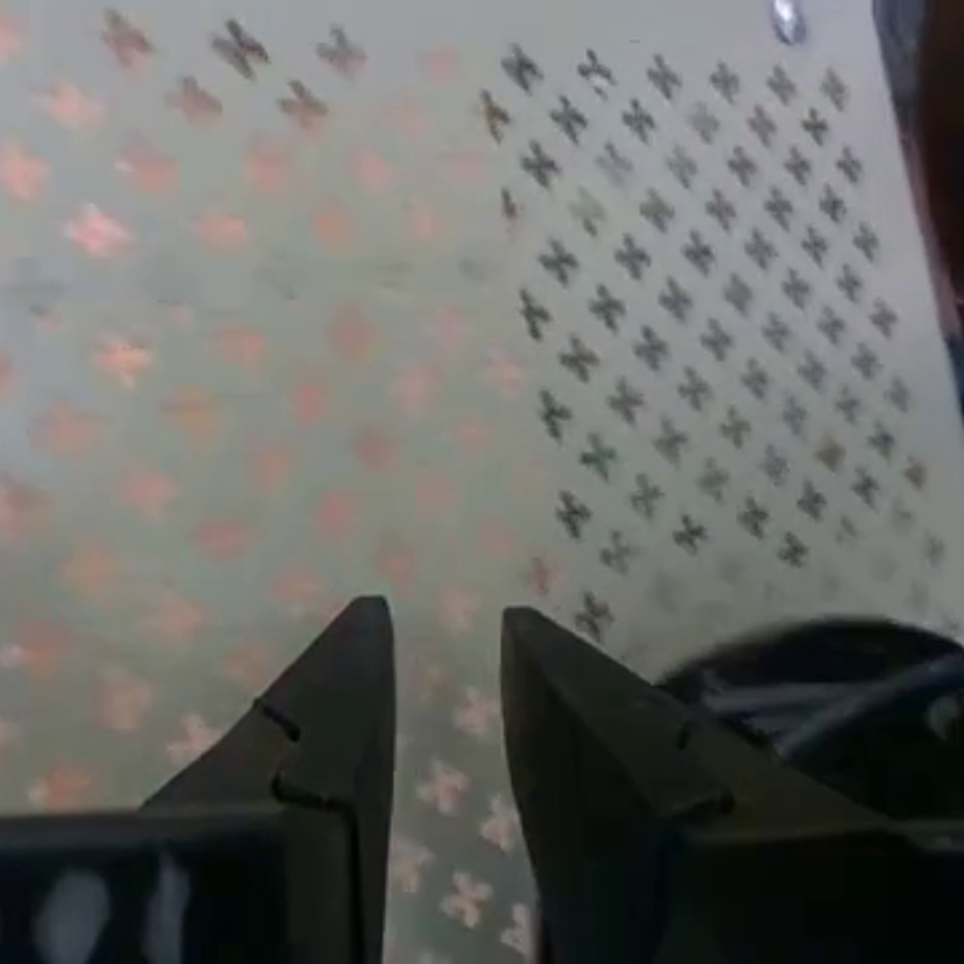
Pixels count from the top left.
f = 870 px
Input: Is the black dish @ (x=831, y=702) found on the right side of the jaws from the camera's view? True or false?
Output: True.
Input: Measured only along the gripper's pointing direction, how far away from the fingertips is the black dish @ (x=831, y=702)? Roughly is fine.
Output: 0.01 m.
